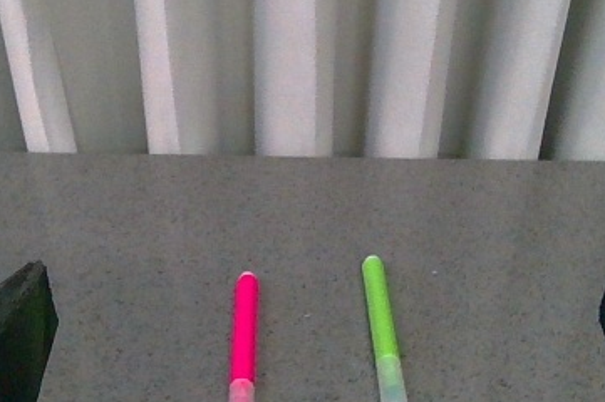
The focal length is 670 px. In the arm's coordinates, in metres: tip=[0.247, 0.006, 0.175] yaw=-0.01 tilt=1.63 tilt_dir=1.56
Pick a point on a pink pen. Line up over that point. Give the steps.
Pink pen: pixel (245, 312)
Where the gripper would land: below the image
Error right in the image ≈ -0.028 m
Error up in the image ≈ 0.271 m
Image right, in the arm's axes = (cos(yaw), sin(yaw)) = (cos(-0.01), sin(-0.01)) = (1.000, -0.010)
Image up, in the arm's axes = (-sin(yaw), cos(yaw)) = (0.010, 1.000)
Move = error right × image right + error up × image up = -0.028 × (1.000, -0.010) + 0.271 × (0.010, 1.000) = (-0.025, 0.271) m
Target = tip + move = (0.247, 0.006) + (-0.025, 0.271) = (0.222, 0.277) m
Length of the move = √((-0.025)² + 0.271²) = 0.272 m
Lined up before moving (within 0.02 m)? 0.272 ≥ 0.02, so no
